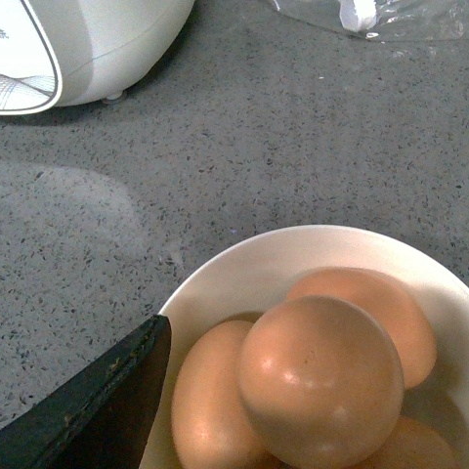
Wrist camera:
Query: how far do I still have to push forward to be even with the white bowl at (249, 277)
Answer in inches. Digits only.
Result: 1.6
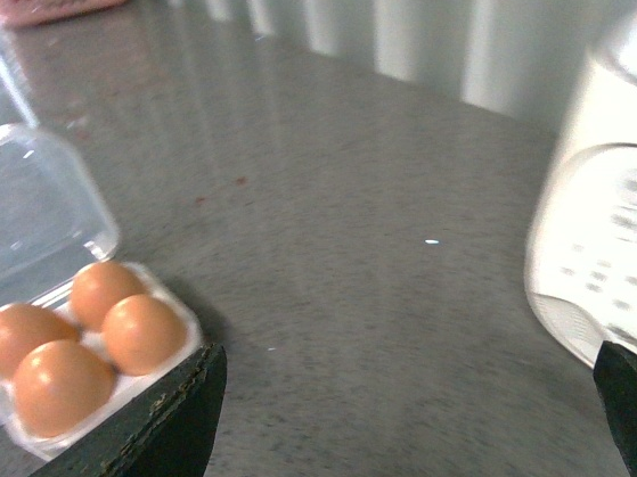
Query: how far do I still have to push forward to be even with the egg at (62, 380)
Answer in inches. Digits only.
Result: 3.3
